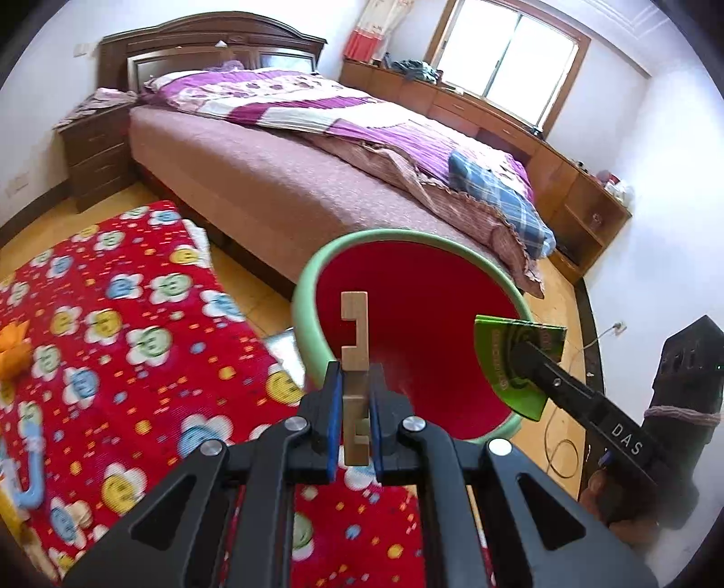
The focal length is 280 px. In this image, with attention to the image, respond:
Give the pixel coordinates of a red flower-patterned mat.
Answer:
[112,316]

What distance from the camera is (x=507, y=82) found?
2008 millimetres

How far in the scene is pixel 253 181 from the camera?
656mm

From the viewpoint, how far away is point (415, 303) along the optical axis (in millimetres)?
357

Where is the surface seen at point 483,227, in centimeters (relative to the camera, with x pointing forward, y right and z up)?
(56.1, 27.7, 15.9)

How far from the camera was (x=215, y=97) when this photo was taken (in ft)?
2.987

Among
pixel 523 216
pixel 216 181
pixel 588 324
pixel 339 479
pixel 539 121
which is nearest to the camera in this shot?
pixel 339 479

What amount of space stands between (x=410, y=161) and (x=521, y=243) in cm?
33.9

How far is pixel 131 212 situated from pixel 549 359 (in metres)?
0.432

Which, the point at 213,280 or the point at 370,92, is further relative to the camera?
the point at 370,92

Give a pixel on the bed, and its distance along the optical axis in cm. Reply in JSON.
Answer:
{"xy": [280, 180], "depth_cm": 62.9}

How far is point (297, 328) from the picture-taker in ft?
0.615

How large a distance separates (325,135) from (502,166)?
1034 mm

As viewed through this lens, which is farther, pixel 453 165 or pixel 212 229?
pixel 212 229

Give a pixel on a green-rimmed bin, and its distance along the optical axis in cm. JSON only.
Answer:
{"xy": [311, 280], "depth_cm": 21.4}

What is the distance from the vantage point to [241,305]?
0.856 m

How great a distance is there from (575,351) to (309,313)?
5.584 feet

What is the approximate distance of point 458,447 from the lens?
2.72 inches

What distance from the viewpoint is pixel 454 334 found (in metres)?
0.346

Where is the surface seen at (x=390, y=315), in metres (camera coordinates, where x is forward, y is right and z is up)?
(0.370, 0.042, -0.022)

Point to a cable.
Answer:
(546, 435)
